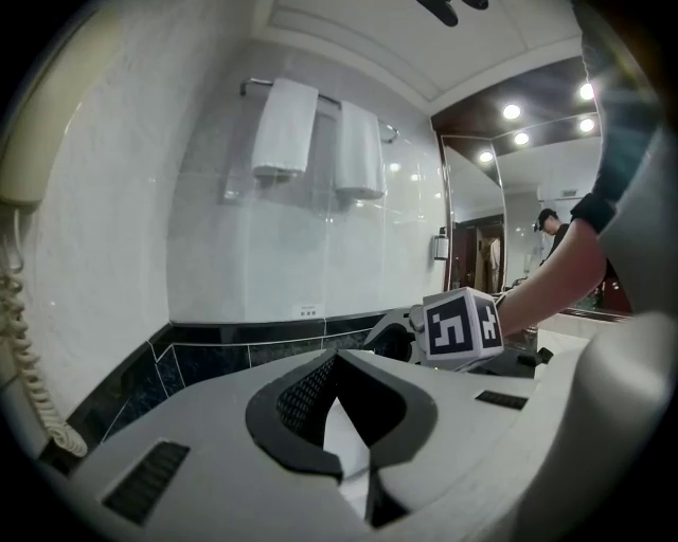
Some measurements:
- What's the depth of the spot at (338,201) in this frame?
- 497 millimeters
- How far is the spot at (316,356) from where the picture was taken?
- 96 millimeters
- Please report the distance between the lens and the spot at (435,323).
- 149 millimeters
